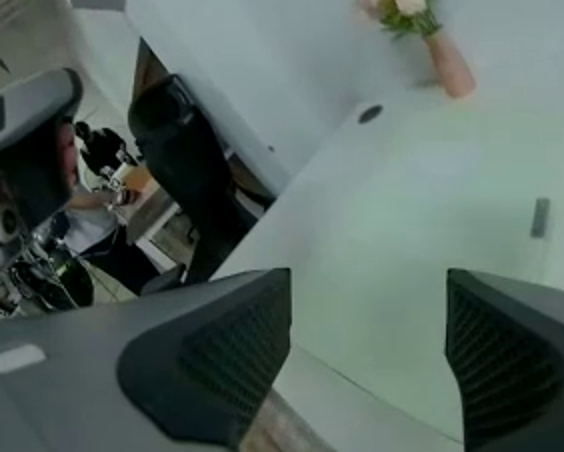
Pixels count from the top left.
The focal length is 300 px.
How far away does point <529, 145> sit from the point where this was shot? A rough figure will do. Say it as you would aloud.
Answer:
Eleven inches
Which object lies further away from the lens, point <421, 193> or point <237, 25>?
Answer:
Point <237, 25>
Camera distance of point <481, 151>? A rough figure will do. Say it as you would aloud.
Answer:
Thirteen inches
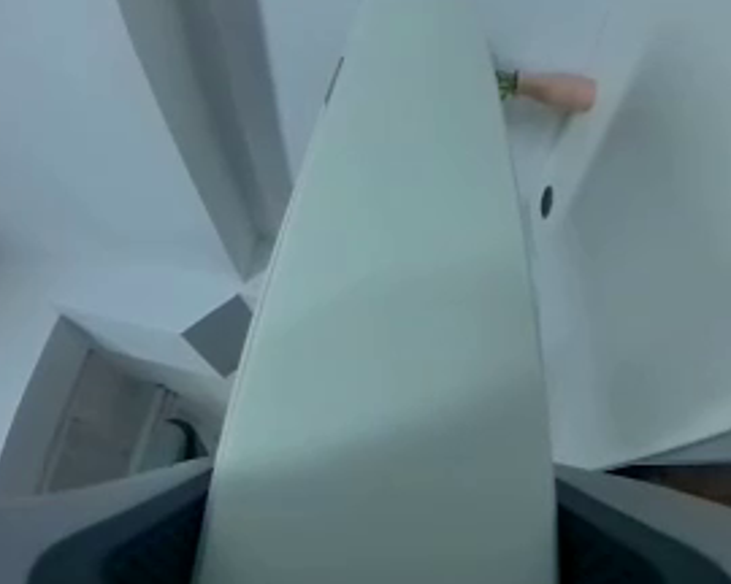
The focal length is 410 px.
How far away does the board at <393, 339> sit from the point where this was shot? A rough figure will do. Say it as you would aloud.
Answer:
Four inches
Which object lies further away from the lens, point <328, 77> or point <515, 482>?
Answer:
Point <328, 77>
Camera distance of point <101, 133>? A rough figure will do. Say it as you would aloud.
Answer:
Twenty-eight inches
